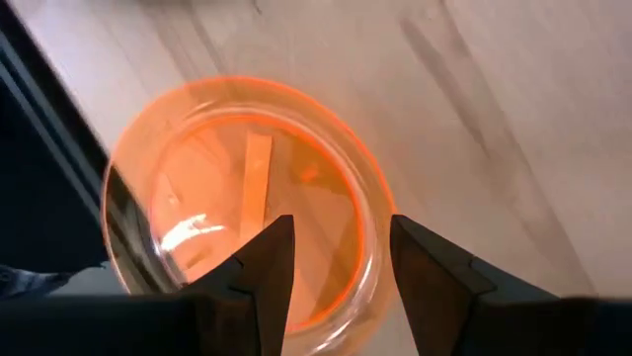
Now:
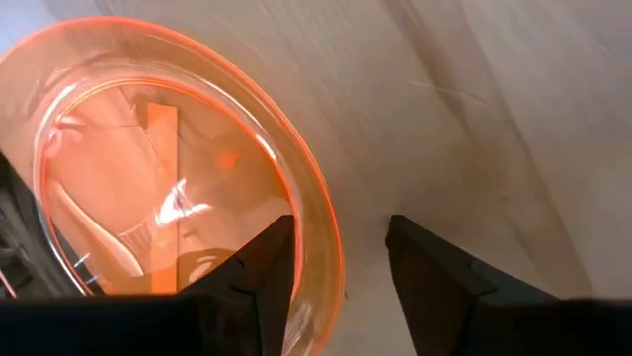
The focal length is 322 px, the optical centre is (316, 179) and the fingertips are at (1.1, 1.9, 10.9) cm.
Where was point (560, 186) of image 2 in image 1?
[552, 188]
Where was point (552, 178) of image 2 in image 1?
[546, 182]
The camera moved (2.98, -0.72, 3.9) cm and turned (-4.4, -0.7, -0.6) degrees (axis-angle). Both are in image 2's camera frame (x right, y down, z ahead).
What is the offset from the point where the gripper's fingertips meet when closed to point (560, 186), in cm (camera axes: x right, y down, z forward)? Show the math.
In image 1: (552, 188)
Lens distortion: small
With the camera's turn undone = (552, 188) rotated by (4.4, 0.7, 0.6) degrees = (558, 166)
Disparity in y = 166 - 186 = -20 px
Pixels from centre = 166 - 179 = -13 px
Depth = (focal length · move down - pixels from centre · move ahead) / disparity = (322 · (-0.72) - (-13) · 3.9) / (-20) = (-231.84 - (-50.7)) / (-20) = -181.14 / (-20) = 9.1 cm
Right of the camera = (x - centre x) · depth / focal length = (560 - 316) · 9.1 / 322 = 6.9 cm
Down from the camera = (y - centre y) · depth / focal length = (186 - 179) · 9.1 / 322 = 0.2 cm
Offset = (right, down, depth) - fingertips = (6.9, 0.2, 9.1) - (1.1, 1.9, 10.9) = (5.8, -1.7, -1.8) cm
Would the fingertips close on that exact spot? no
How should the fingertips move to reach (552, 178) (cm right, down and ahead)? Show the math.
In image 1: (546, 182)
Lens distortion: small
With the camera's turn undone = (546, 182) rotated by (4.4, 0.7, 0.6) degrees = (553, 160)
Disparity in y = 160 - 178 = -18 px
Pixels from centre = 160 - 179 = -19 px
Depth = (focal length · move down - pixels from centre · move ahead) / disparity = (322 · (-0.72) - (-19) · 3.9) / (-18) = (-231.84 - (-74.1)) / (-18) = -157.74 / (-18) = 8.8 cm
Right of the camera = (x - centre x) · depth / focal length = (552 - 316) · 8.8 / 322 = 6.4 cm
Down from the camera = (y - centre y) · depth / focal length = (178 - 179) · 8.8 / 322 = 0.0 cm
Offset = (right, down, depth) - fingertips = (6.4, 0.0, 8.8) - (1.1, 1.9, 10.9) = (5.3, -1.9, -2.1) cm
Would the fingertips close on that exact spot? no
